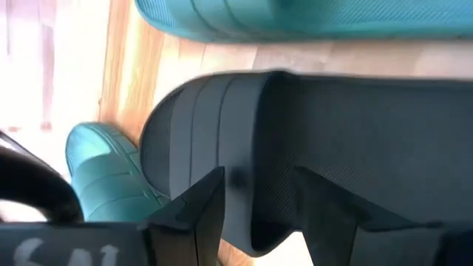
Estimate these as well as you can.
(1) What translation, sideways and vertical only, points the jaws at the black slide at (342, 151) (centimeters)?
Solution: Right: 4 cm and up: 1 cm
